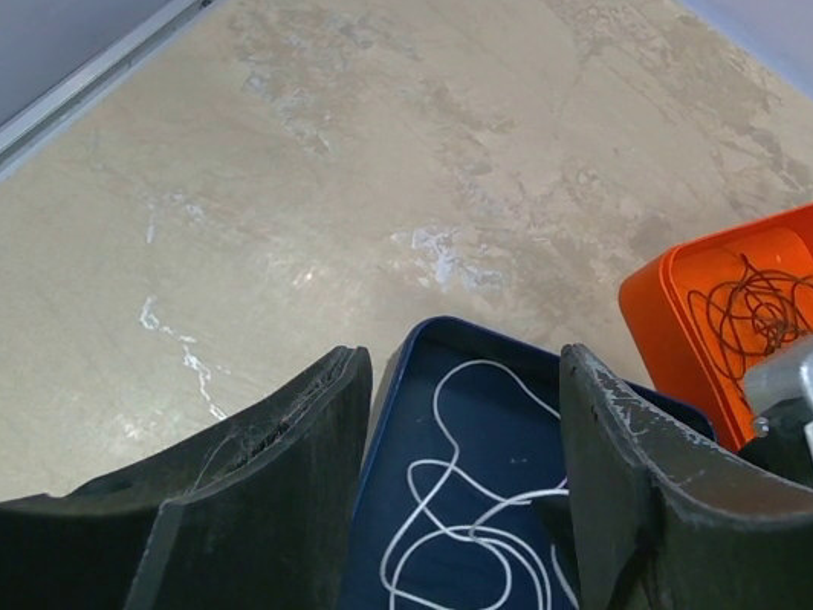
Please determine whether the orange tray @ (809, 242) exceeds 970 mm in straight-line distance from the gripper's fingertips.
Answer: Nope.
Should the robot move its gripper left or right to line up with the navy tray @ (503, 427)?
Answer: Right.
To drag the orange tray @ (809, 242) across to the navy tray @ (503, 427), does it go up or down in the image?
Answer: Down.
